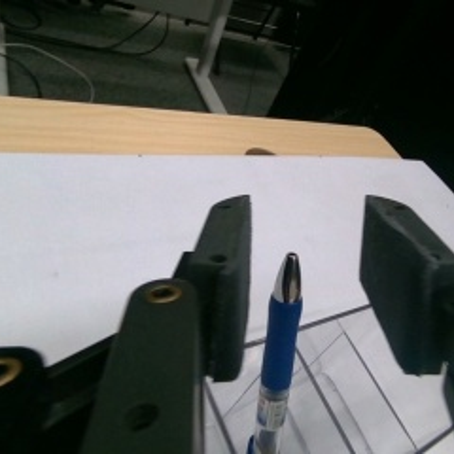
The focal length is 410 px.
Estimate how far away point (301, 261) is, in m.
0.336
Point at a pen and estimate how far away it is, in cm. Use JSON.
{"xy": [286, 296], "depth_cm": 12.7}
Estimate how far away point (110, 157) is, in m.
0.326
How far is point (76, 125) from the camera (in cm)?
36.1
